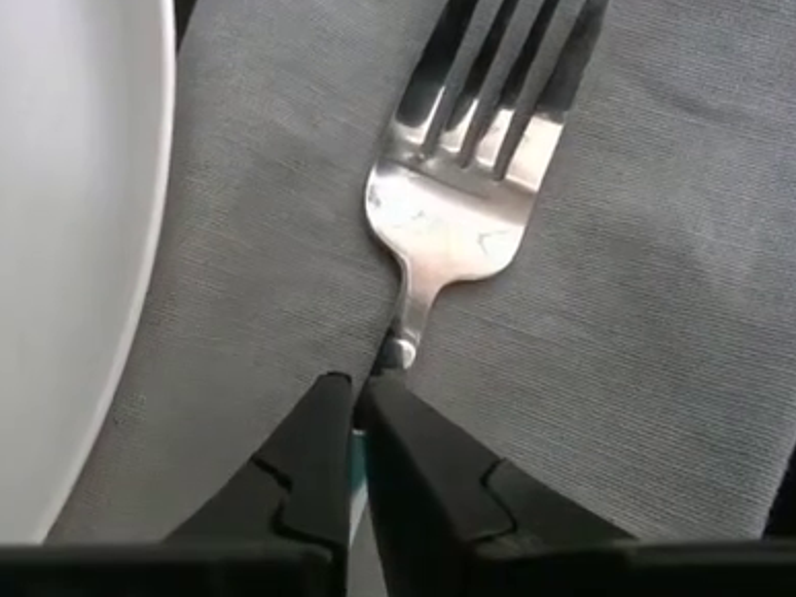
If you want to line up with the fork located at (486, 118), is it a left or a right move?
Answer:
right
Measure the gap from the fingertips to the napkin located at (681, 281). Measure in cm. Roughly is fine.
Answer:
approx. 6 cm
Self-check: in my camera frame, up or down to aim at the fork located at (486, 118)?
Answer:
up
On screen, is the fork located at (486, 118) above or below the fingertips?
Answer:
above
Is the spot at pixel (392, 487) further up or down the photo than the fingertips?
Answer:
down
